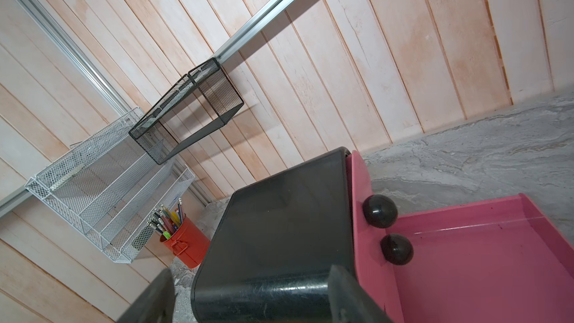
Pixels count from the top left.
Operator: How far are you from the smaller knob near (379, 208)? Measure from the fingertips. Give it in inches. Use a full sentence.
Robot: The gap from the gripper tips to the smaller knob near (379, 208) is around 6.8 in.
